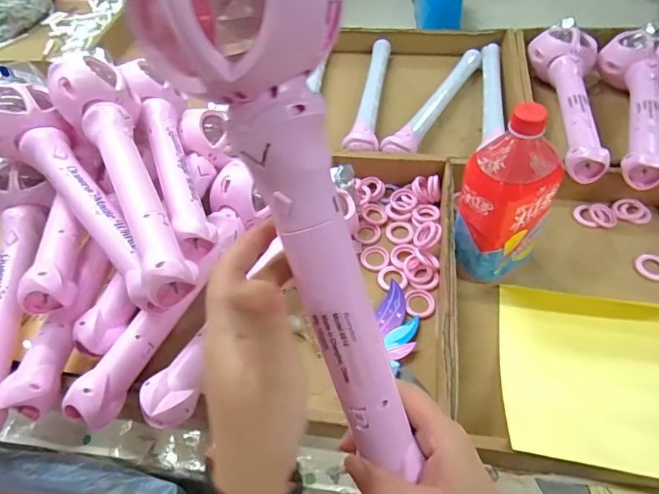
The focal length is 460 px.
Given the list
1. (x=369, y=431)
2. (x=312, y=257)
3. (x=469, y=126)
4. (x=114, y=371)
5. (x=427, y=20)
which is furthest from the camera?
(x=427, y=20)

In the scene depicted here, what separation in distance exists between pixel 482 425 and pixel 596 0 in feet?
3.06

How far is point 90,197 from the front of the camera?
0.49 m

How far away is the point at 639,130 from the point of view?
600mm

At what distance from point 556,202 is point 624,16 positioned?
53.3cm

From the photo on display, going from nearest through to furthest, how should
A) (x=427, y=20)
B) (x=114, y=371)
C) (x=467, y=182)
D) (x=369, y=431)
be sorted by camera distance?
(x=369, y=431) → (x=114, y=371) → (x=467, y=182) → (x=427, y=20)

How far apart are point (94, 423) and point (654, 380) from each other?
1.779ft

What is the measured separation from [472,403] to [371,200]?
30.0 centimetres

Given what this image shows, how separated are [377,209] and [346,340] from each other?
41.0 cm

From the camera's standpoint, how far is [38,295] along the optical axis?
1.465 feet

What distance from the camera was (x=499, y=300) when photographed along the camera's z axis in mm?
549

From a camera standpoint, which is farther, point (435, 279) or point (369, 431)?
point (435, 279)

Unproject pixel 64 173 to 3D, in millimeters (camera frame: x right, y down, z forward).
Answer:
(-289, -81, 501)

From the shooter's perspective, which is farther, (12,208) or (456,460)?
(12,208)

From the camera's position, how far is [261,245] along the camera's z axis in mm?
247

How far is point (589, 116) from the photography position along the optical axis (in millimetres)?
610

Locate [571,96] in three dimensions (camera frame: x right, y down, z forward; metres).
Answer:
(0.341, -0.212, 0.647)

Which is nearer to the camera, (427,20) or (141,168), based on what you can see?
(141,168)

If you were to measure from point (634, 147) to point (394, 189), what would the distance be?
0.31 meters

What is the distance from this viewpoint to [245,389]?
0.21 metres

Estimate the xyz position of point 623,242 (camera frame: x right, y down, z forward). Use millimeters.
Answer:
(375, -5, 583)

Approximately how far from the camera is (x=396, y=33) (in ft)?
2.76

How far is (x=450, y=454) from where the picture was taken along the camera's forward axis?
0.930 feet
